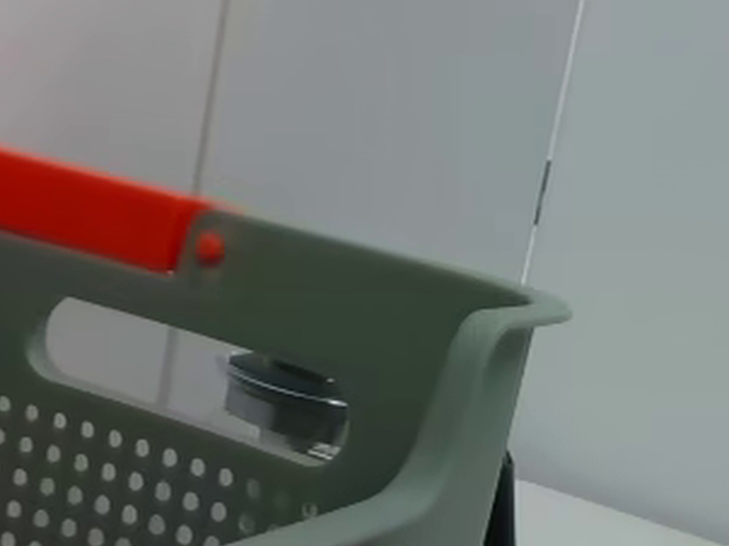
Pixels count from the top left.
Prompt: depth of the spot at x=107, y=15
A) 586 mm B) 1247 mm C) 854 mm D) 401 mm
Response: A)

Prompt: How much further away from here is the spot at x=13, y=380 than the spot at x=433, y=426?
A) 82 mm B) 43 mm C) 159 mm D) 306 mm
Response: C)

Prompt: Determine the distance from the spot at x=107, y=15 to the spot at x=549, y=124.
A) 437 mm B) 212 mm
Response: A)

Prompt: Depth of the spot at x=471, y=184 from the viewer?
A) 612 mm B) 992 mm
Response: B)

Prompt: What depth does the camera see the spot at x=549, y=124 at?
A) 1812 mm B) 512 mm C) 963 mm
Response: C)

